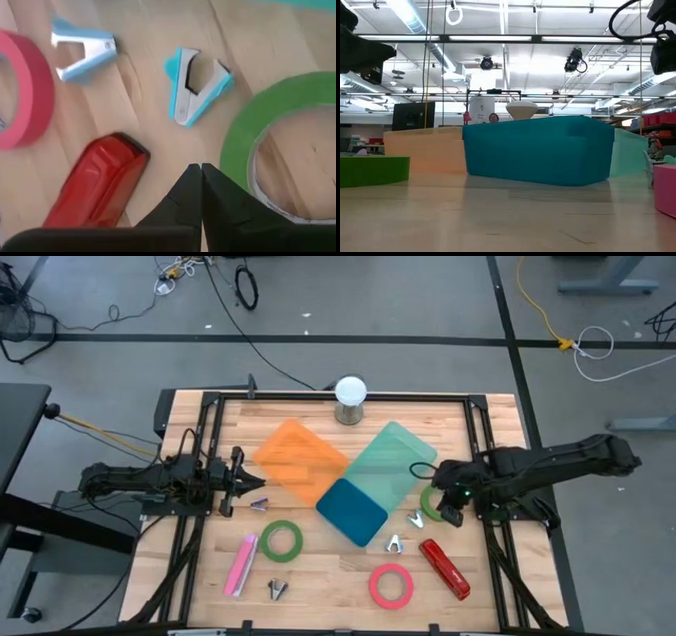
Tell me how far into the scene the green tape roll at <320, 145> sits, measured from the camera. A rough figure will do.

16 cm

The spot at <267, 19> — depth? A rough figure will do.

17 cm

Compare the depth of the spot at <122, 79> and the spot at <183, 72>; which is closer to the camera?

The spot at <183, 72>

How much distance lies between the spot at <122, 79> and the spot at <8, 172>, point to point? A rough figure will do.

18 cm

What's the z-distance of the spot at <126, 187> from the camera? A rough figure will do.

21 cm

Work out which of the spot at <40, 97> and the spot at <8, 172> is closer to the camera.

The spot at <40, 97>

